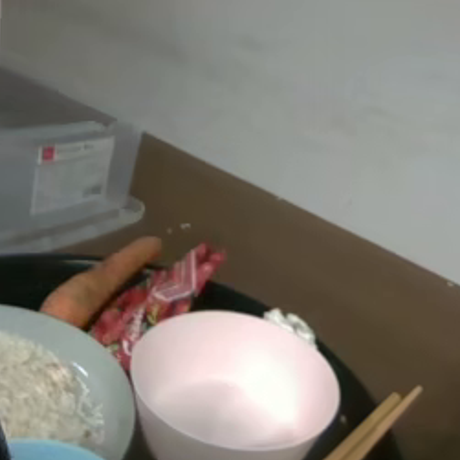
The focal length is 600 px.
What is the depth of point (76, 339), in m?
0.376
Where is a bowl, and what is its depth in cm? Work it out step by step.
Location: (235, 394)
Opposite edges: (142, 419), (335, 375)
Size in pixels = √((335 − 142)² + (419 − 375)²) = 198 px
Physical size ≈ 11.7 cm
Depth = focal length × physical size / size in pixels = 600 × 11.7 / 198 = 35.5 cm
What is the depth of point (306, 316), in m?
0.522
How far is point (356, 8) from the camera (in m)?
0.661
